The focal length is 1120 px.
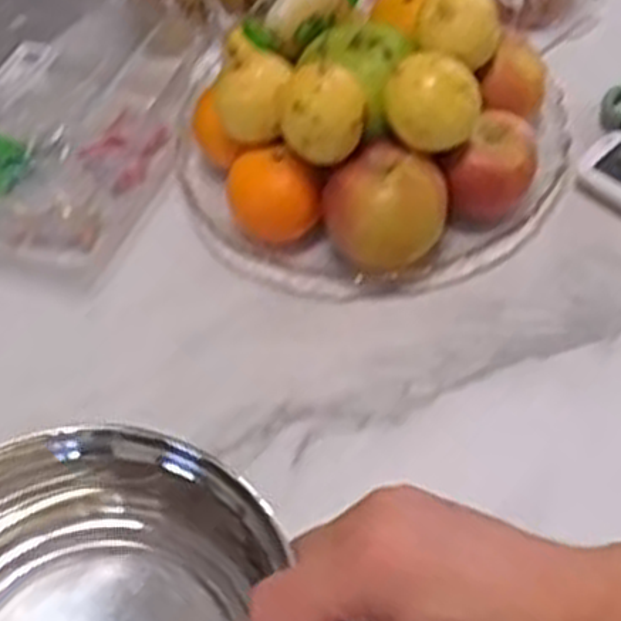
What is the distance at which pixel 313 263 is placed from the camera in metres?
0.687

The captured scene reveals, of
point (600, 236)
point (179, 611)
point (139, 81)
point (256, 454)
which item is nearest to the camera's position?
point (179, 611)

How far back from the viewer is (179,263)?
2.315 feet

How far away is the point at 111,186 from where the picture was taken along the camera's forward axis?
2.437 ft

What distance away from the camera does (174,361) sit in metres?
0.671

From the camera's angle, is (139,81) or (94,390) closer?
(94,390)

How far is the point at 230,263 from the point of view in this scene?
70.3cm

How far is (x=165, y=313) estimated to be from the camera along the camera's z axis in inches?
27.07

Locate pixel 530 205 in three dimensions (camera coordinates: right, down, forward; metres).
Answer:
(0.139, -0.066, 0.696)

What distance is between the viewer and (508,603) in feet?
1.214

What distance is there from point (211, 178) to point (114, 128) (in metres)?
0.086

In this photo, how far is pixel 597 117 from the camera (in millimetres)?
739

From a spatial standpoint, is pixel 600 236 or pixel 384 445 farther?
pixel 600 236

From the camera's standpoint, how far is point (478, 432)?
2.064 ft

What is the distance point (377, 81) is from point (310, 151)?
0.187ft

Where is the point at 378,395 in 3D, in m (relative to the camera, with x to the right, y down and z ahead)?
(0.039, 0.049, 0.638)

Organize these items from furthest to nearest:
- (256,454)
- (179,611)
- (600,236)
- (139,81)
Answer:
(139,81) > (600,236) > (256,454) > (179,611)

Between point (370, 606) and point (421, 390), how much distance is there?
0.271m

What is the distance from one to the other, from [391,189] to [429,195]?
0.026 metres

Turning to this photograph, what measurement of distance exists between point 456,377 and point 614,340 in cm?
9.3

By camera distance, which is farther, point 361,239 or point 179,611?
point 361,239

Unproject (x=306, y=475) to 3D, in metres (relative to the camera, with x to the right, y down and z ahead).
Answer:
(-0.002, 0.091, 0.614)

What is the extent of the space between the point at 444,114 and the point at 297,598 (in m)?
0.330
